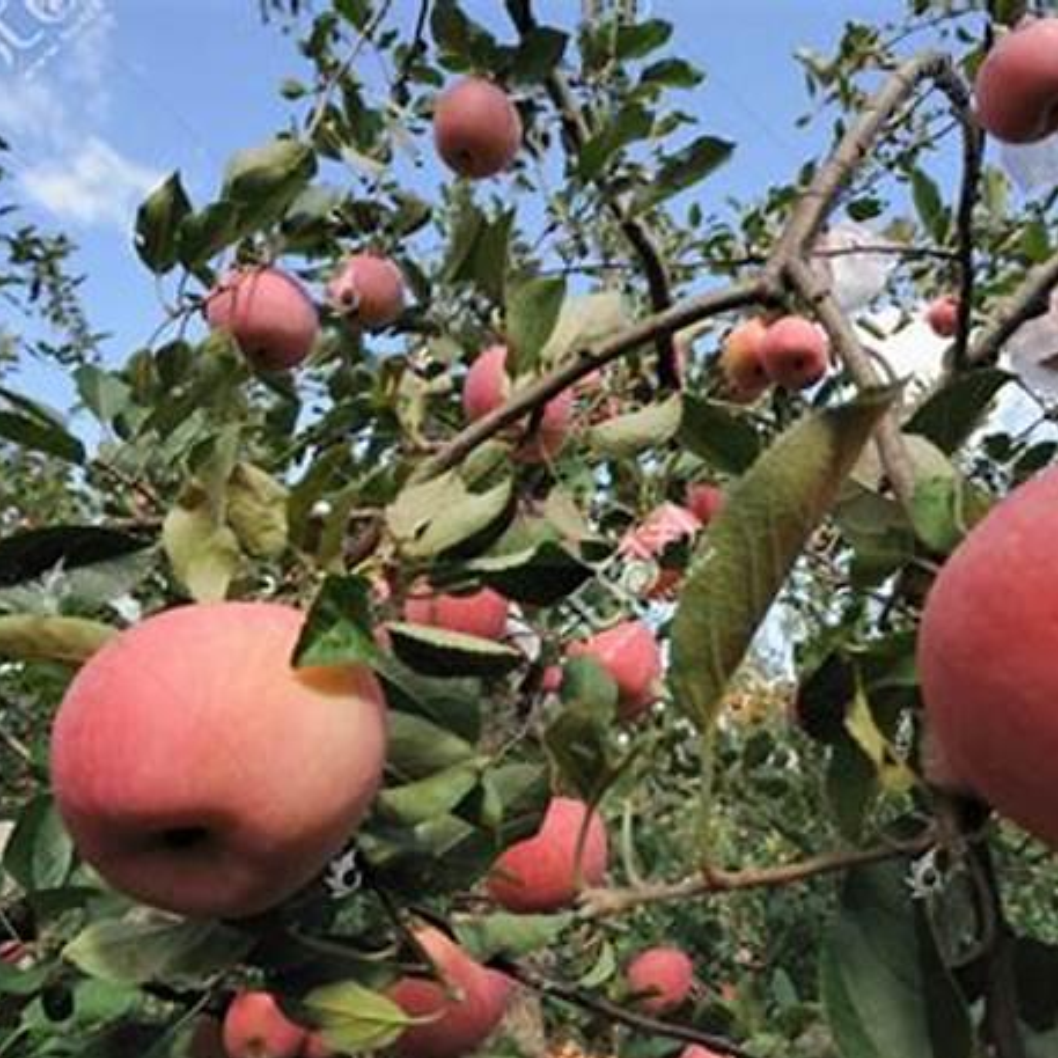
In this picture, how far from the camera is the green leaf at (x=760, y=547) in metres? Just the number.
0.38
